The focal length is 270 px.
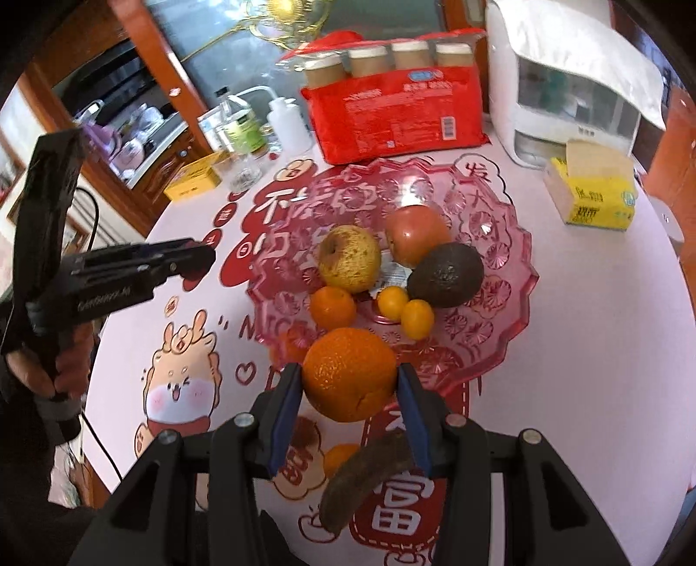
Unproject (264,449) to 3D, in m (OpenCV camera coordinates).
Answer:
(-0.025, 0.045, 0.068)

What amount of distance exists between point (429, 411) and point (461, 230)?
0.24 metres

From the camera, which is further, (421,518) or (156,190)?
(156,190)

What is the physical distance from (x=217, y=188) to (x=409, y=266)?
1.634 ft

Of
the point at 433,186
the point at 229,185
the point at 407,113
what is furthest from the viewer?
the point at 229,185

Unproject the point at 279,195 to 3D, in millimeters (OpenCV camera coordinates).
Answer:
(-122, -184, 431)

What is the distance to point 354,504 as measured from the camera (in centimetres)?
15.1

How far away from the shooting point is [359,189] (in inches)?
12.18

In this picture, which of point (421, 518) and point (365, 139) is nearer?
point (421, 518)

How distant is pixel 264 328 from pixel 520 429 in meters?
0.26

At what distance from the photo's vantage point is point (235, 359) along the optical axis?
0.987 ft

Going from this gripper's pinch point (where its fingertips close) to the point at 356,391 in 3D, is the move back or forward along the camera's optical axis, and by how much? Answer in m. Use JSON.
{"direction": "back", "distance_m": 0.023}

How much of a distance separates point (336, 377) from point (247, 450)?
0.160 ft

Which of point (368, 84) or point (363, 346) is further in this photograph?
point (368, 84)

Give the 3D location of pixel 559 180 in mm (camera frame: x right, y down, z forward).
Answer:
(291, -165, 254)

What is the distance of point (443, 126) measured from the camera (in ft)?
1.11

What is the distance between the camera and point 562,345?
0.685ft

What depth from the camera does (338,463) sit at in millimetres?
192

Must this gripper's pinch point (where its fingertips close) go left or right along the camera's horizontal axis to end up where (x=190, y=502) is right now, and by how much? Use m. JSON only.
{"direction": "left", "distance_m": 0.050}

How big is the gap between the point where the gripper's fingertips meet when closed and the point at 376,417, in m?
0.13

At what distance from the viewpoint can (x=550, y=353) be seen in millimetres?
210

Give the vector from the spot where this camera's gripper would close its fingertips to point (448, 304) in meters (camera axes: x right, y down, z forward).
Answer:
(0.087, -0.032, 0.095)

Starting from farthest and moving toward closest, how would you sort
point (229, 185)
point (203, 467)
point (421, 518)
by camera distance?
point (229, 185), point (421, 518), point (203, 467)

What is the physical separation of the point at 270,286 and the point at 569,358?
32.2cm

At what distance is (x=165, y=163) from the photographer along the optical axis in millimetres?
1120

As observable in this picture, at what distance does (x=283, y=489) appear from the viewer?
21.7 cm

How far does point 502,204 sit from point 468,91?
0.23m
